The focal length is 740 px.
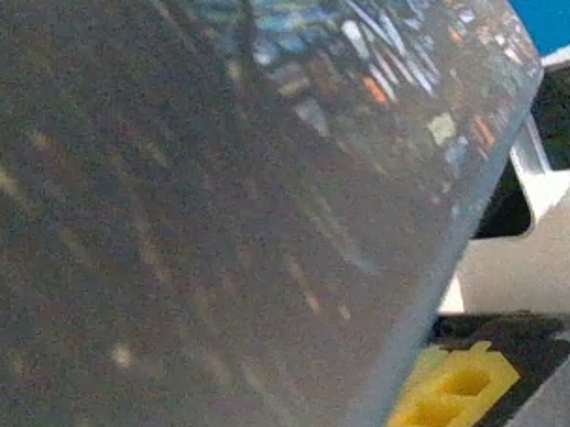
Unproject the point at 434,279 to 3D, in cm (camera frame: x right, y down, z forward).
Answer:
(1.5, 0.7, 7.6)

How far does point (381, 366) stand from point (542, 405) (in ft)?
0.274

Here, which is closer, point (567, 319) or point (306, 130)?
point (306, 130)

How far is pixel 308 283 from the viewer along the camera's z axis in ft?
0.211

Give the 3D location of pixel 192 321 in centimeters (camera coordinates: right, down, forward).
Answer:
(-0.7, 0.8, 5.5)

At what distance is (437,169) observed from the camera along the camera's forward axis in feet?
0.275

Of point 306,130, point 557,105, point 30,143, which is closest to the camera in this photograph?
point 30,143

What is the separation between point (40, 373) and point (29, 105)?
19mm

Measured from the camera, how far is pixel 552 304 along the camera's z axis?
0.179m

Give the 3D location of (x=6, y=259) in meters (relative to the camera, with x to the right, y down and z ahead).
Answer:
(-0.018, 0.003, 0.048)

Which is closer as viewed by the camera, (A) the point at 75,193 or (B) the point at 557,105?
(A) the point at 75,193

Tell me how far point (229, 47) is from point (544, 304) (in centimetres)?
13.5

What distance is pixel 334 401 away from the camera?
0.062 metres

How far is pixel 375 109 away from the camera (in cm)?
8.1

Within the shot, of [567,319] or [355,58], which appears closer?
[355,58]

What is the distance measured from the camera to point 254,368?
5.8 centimetres

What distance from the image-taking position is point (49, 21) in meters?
0.055

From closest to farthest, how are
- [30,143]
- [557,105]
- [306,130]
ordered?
1. [30,143]
2. [306,130]
3. [557,105]

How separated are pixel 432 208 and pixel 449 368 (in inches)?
3.43

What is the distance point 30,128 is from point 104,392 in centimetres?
1.9

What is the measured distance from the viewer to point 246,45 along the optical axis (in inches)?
2.74

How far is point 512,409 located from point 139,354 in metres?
0.101

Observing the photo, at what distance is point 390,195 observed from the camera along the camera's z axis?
76 millimetres
